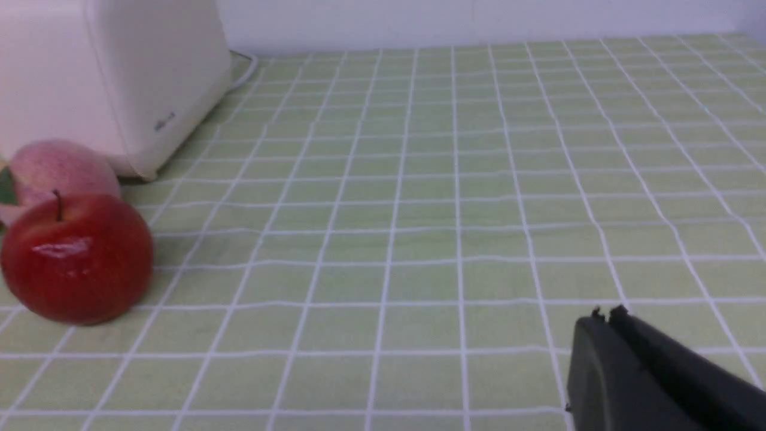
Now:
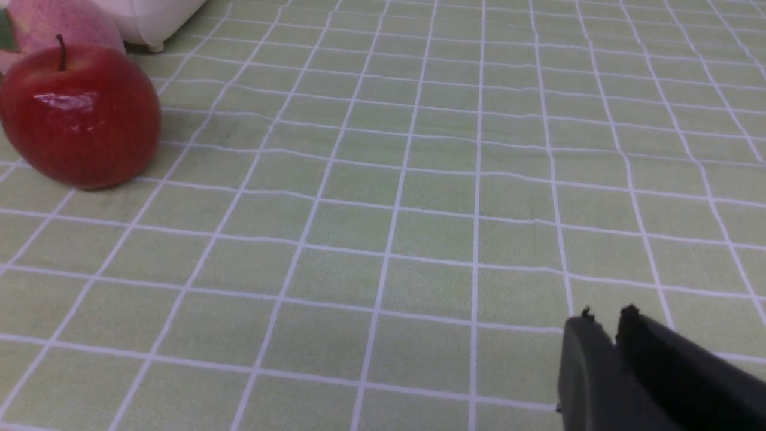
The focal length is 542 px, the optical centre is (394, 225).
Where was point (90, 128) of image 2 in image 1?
[85, 271]
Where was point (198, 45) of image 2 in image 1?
[190, 170]
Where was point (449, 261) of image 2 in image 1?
[438, 352]
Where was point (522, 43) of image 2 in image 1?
[492, 129]
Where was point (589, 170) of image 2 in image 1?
[566, 243]
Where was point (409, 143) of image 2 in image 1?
[392, 238]
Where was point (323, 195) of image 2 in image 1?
[312, 300]
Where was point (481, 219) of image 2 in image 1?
[466, 305]
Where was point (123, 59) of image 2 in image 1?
[115, 202]
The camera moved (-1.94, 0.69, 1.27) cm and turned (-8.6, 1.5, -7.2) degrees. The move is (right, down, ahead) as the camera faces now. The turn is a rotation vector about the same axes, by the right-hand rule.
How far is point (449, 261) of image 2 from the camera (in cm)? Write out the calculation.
Same point in image 1: (438, 352)
Lens distortion: small
Without the rotation = (438, 352) rotated by (8.6, -1.5, 7.2) degrees = (412, 272)
Shift in x = 412 - 449 = -37 px
Pixels from centre = 412 - 394 = 18 px
Depth = (focal length × move right - pixels from centre × move ahead) / shift = (542 × (-1.94) - 18 × 1.27) / (-37) = (-1051.48 - 22.86) / (-37) = -1074.34 / (-37) = 29.0 cm
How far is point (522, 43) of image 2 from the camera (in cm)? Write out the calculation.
Same point in image 1: (492, 129)
Lens distortion: small
Without the rotation = (492, 129) rotated by (8.6, -1.5, 7.2) degrees = (498, 56)
Shift in x = 498 - 522 = -24 px
Pixels from centre = 498 - 394 = 104 px
Depth = (focal length × move right - pixels from centre × move ahead) / shift = (542 × (-1.94) - 104 × 1.27) / (-24) = (-1051.48 - 132.08) / (-24) = -1183.56 / (-24) = 49.3 cm
